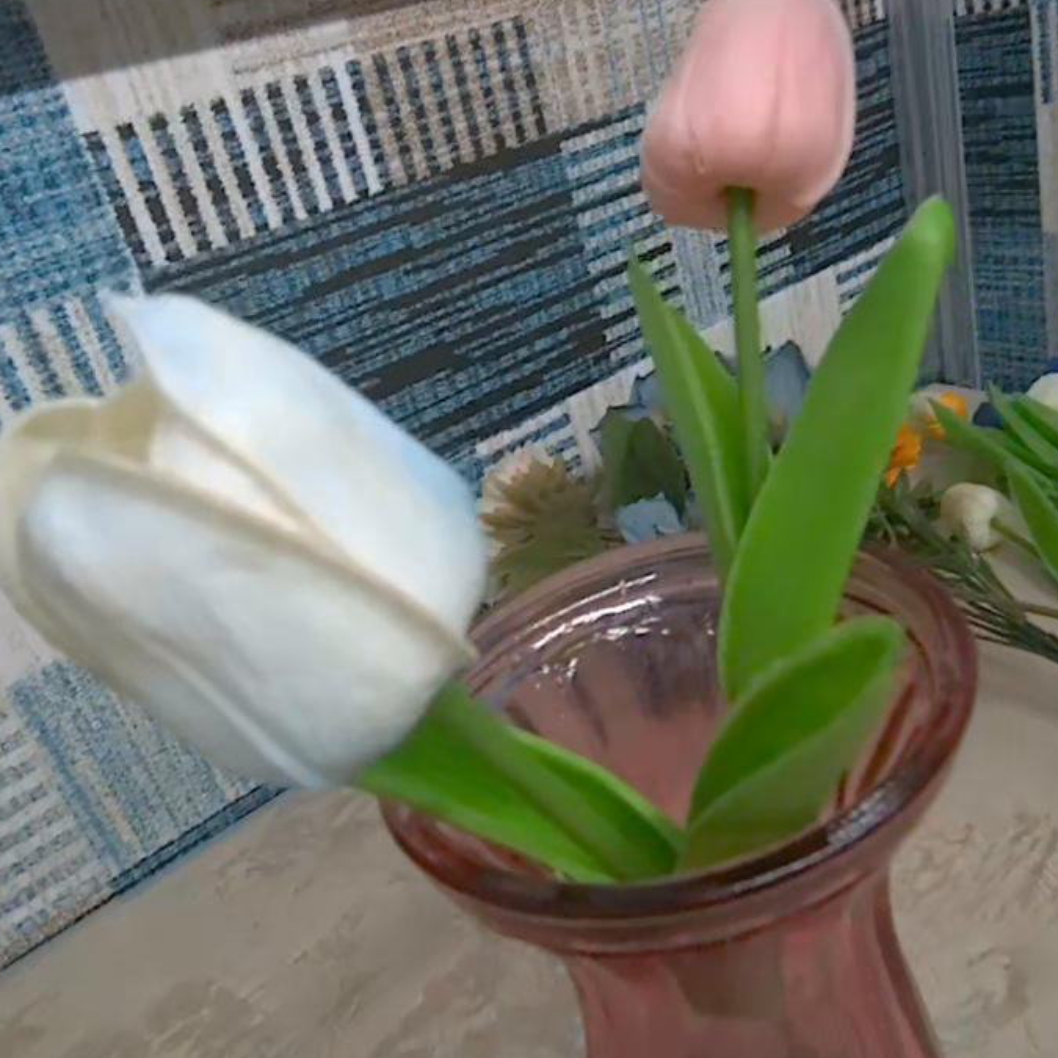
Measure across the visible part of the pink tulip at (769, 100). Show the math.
Physical span ≈ 3.3 cm
Edge pixels: (660, 94), (854, 105)
Span in the image = √((854 - 660)² + (105 - 94)²) = 194 px
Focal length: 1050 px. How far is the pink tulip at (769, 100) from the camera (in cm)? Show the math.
Distance = focal length × physical span / span in the image = 1050 × 3.3 / 194 = 17.9 cm
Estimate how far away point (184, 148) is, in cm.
49.2
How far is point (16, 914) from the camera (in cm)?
50.1
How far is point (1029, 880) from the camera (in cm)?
40.3
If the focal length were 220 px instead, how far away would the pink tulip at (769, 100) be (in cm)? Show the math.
Distance = focal length × physical span / span in the image = 220 × 3.3 / 194 = 3.7 cm
